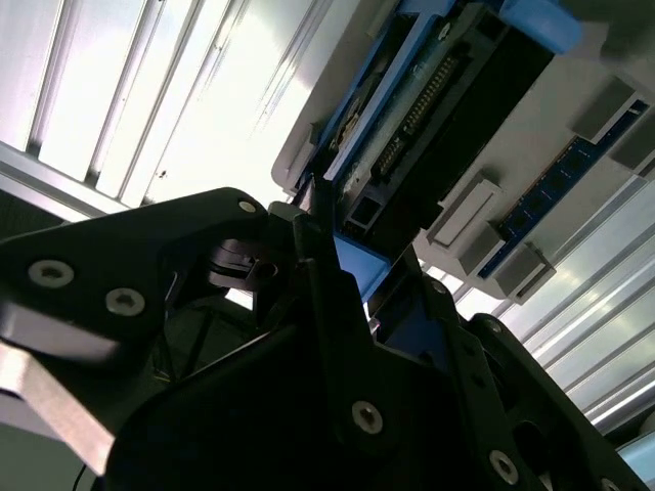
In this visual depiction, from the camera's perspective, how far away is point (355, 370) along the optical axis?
0.07 m

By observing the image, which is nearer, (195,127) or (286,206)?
(286,206)

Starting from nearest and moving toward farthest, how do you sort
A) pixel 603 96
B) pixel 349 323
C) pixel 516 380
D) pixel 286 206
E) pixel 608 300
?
pixel 349 323 → pixel 516 380 → pixel 286 206 → pixel 603 96 → pixel 608 300

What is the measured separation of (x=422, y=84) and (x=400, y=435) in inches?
3.79

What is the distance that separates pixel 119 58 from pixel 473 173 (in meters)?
0.23

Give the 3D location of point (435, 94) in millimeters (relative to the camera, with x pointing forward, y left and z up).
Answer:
(116, -31, 42)

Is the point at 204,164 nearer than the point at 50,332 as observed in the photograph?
No

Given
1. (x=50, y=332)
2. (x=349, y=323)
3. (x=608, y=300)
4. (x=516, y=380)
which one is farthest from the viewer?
(x=608, y=300)

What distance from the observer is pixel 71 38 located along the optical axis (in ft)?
0.78

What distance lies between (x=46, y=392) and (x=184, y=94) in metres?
0.23

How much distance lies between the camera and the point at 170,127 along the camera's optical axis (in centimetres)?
26.5

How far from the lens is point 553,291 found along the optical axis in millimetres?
323

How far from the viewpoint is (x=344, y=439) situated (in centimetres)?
6.1

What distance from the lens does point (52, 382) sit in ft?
0.20

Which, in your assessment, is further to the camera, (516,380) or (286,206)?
(286,206)

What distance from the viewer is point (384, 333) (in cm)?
13.1

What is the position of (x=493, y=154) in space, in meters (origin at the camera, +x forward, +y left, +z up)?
(0.260, -0.108, 0.056)

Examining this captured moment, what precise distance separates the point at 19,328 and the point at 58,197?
0.27 meters

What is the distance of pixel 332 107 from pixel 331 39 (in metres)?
0.04

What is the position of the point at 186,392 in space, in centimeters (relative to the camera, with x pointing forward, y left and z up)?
(6.5, 2.2, -2.4)

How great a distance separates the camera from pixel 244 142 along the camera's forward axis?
26.9 cm

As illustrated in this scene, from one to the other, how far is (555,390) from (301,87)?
0.21m

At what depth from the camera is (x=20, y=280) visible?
2.48 inches
